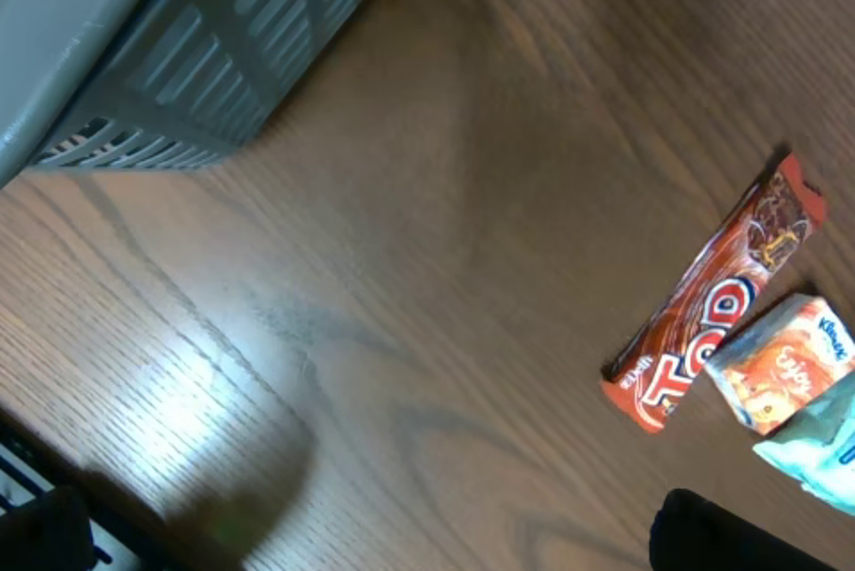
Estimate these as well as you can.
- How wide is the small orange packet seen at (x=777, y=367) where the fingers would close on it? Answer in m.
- 0.052 m
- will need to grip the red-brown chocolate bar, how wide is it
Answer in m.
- 0.040 m
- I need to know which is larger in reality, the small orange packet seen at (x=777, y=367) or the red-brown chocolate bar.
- the red-brown chocolate bar
